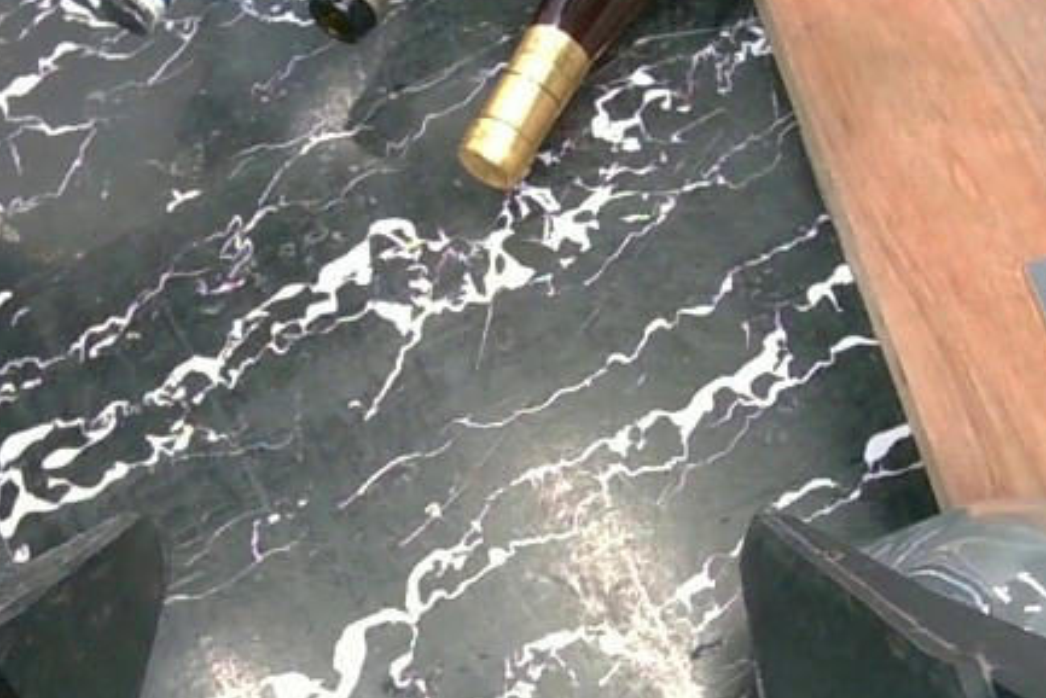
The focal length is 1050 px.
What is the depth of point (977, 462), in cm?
41.5
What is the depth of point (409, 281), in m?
0.46
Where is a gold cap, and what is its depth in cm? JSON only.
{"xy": [537, 80], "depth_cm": 42.2}
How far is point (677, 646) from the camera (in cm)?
41.4
